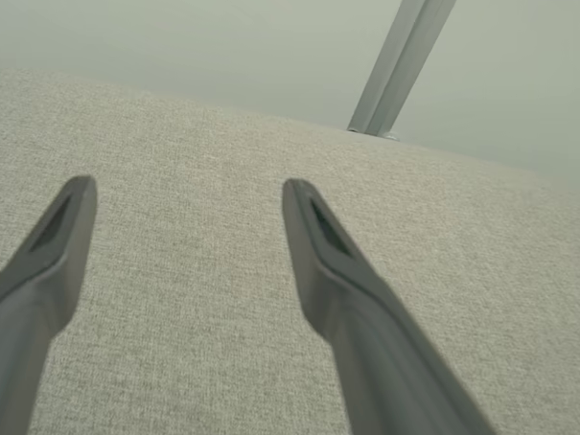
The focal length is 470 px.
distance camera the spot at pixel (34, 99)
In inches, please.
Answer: 13.1 in
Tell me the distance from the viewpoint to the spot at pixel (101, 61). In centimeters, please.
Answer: 66.1 cm
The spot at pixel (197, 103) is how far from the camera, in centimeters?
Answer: 42.4 cm
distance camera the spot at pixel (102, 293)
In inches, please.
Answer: 8.5 in
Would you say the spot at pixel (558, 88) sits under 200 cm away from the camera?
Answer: yep
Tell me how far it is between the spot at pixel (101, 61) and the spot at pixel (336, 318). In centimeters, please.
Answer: 69.7 cm
